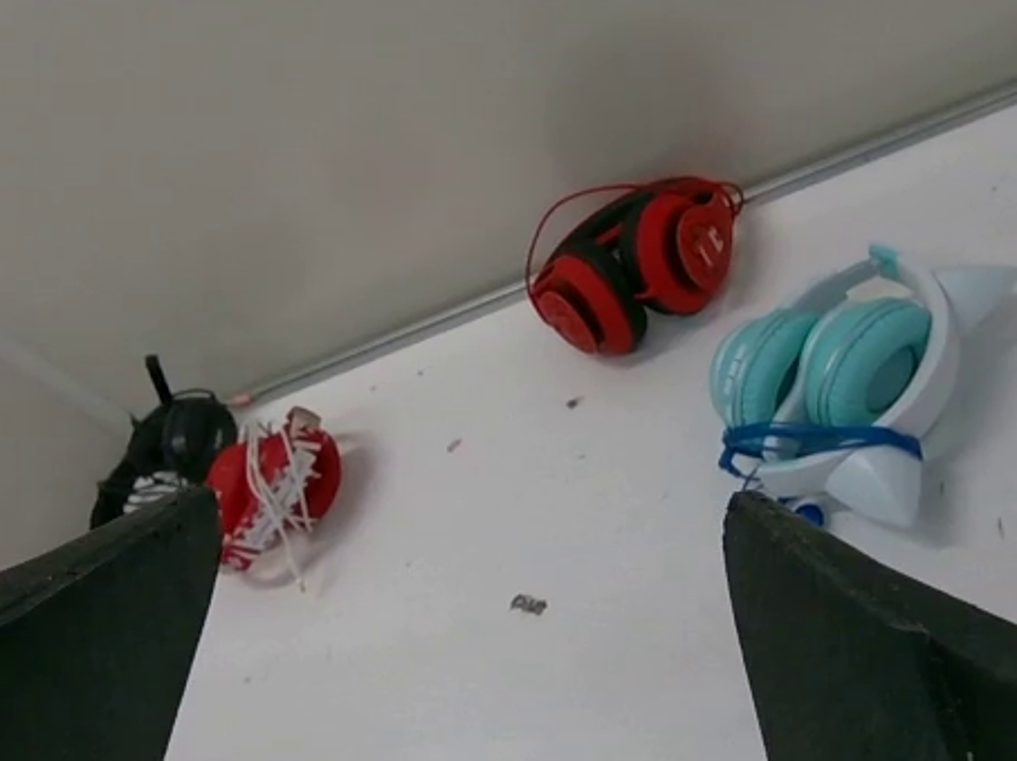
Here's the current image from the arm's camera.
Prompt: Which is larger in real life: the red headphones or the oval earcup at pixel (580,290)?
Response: The red headphones.

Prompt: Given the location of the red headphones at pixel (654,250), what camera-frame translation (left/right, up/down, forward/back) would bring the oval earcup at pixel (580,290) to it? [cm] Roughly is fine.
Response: Right by 5 centimetres, up by 3 centimetres, back by 2 centimetres.

